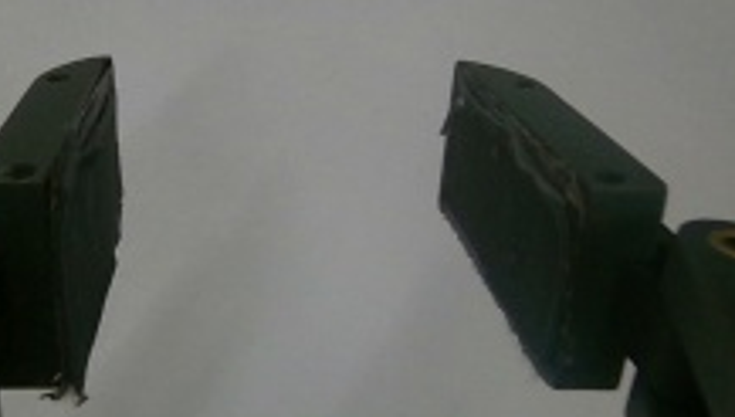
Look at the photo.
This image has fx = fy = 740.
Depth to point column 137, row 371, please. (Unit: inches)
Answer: about 5.9 inches
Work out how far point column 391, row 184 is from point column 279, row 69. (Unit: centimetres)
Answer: about 4.1 centimetres
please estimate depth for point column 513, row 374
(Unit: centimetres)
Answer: about 17.9 centimetres
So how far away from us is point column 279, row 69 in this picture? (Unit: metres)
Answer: about 0.187 metres
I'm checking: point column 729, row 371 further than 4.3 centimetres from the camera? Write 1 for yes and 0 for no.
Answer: 1
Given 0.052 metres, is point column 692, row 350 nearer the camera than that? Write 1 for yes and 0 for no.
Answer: 0
